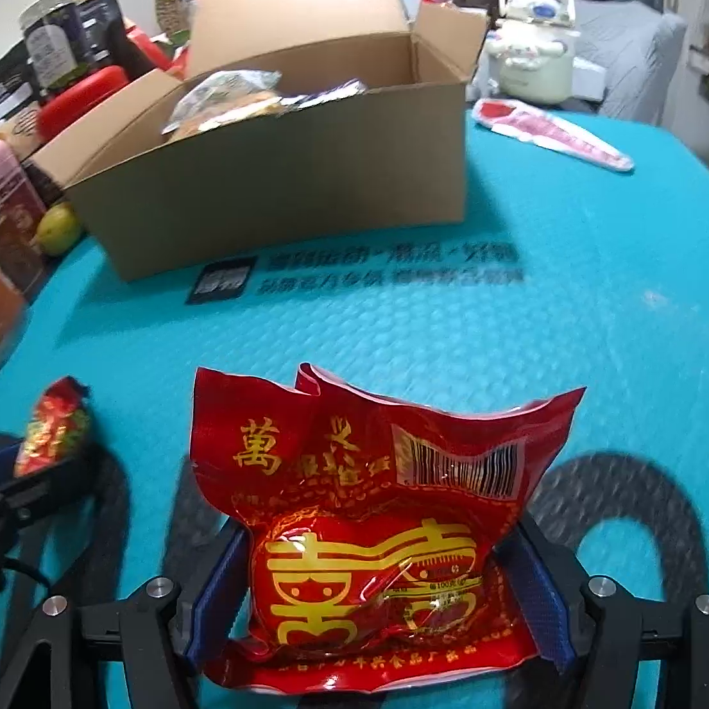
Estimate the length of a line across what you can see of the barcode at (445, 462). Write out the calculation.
Real span ≈ 2.6 cm
Edge pixels: (396, 457), (519, 471)
Span in pixels = √((519 − 396)² + (471 − 457)²) = 124 px
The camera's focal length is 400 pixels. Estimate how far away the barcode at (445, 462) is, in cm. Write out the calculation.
Distance from the camera = focal length × real span ÷ span in pixels = 400 × 2.6 ÷ 124 = 8.4 cm
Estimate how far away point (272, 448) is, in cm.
8.6
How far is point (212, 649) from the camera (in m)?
0.07
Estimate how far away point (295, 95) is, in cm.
28.2
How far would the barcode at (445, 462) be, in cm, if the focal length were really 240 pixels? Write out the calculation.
Distance from the camera = focal length × real span ÷ span in pixels = 240 × 2.6 ÷ 124 = 5.0 cm
